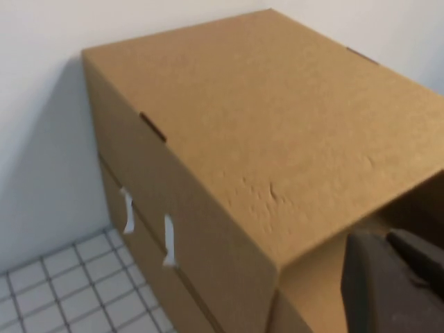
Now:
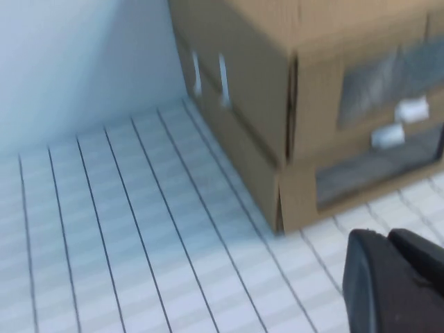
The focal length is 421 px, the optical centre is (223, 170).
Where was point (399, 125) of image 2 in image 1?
hidden
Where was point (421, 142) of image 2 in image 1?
hidden
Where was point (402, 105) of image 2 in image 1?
hidden
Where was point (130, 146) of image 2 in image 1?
[39, 294]
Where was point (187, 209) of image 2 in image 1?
out of view
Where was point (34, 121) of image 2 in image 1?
out of view
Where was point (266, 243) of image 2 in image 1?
out of view
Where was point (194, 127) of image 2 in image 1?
[119, 264]
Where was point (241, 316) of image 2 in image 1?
out of view
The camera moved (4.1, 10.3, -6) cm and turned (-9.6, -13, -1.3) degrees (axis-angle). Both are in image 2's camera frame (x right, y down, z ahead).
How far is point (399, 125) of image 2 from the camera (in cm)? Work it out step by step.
Match in image 1: hidden, so can't triangulate
Depth by eye ~ 48.2 cm
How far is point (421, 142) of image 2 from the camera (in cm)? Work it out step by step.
Match in image 1: hidden, so can't triangulate
Depth by eye ~ 55.6 cm
